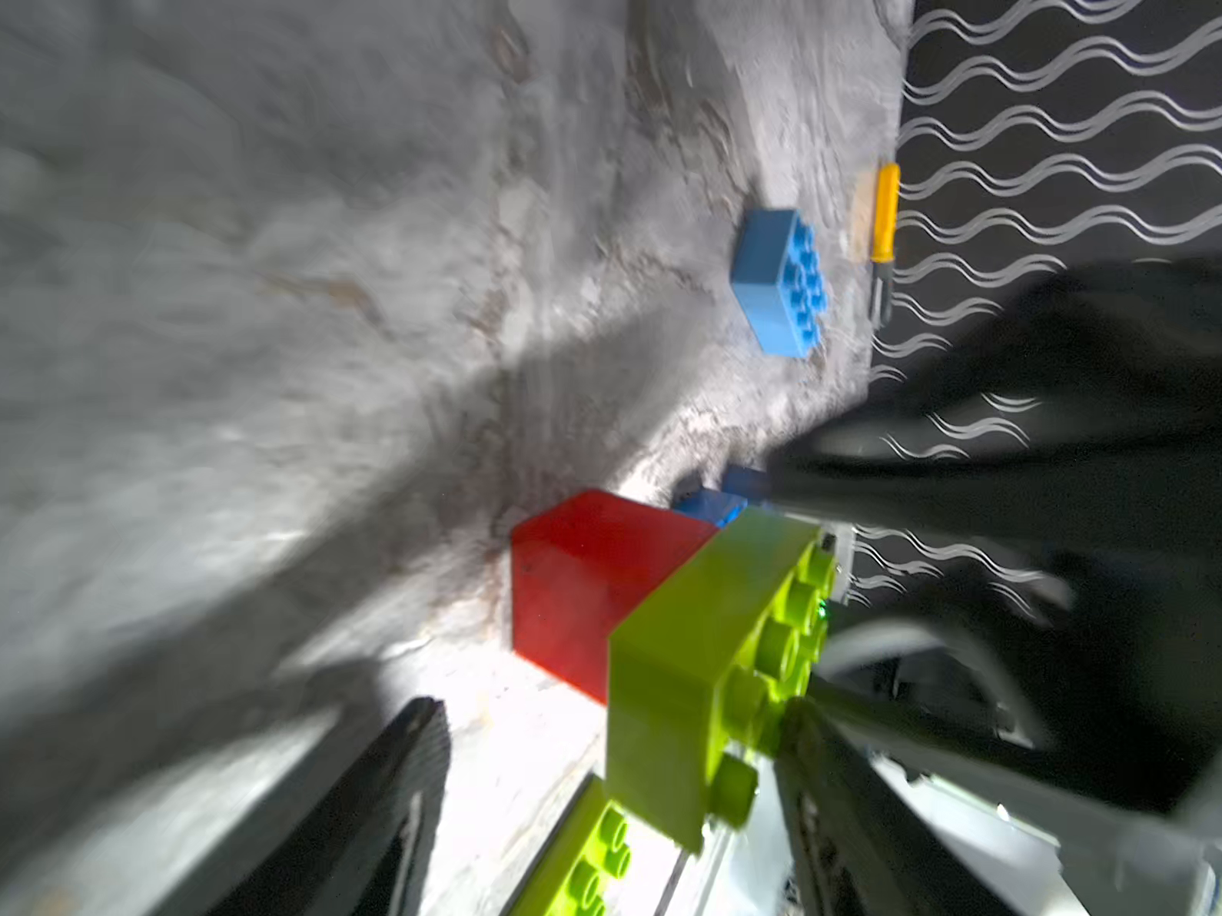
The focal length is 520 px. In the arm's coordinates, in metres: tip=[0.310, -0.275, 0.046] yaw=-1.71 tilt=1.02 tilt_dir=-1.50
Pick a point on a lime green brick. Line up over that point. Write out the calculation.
Lime green brick: at (692, 686)
Where the gripper would land: (613, 728)
Error right in the image ≈ -0.006 m (measured parallel to the ground, though from here the point appears right of the landing spot)
Error up in the image ≈ 0.020 m
Image right, in the arm's axes = (cos(yaw), sin(yaw)) = (cos(-1.71), sin(-1.71)) = (-0.139, -0.990)
Image up, in the arm's axes = (-sin(yaw), cos(yaw)) = (0.990, -0.139)
Move = error right · image right + error up · image up = -0.006 · (-0.139, -0.990) + 0.020 · (0.990, -0.139) = (0.021, 0.003) m
Target = tip + move = (0.310, -0.275) + (0.021, 0.003) = (0.331, -0.272) m
Length of the move = √(0.021² + 0.003²) = 0.021 m
Lined up before moving (within 0.02 m)? 0.021 ≥ 0.02, so no
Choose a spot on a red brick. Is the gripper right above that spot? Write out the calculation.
Red brick: at (580, 582)
Where the gripper would land: (613, 728)
Error right in the image ≈ 0.013 m (measured parallel to the ground, though from here the point appears left of the landing spot)
Error up in the image ≈ 0.017 m
Image right, in the arm's axes = (cos(yaw), sin(yaw)) = (cos(-1.71), sin(-1.71)) = (-0.139, -0.990)
Image up, in the arm's axes = (-sin(yaw), cos(yaw)) = (0.990, -0.139)
Move = error right · image right + error up · image up = 0.013 · (-0.139, -0.990) + 0.017 · (0.990, -0.139) = (0.015, -0.015) m
Target = tip + move = (0.310, -0.275) + (0.015, -0.015) = (0.325, -0.290) m
Length of the move = √(0.015² + (-0.015)²) = 0.021 m
Lined up (within 0.02 m)? 0.021 ≥ 0.02, so no
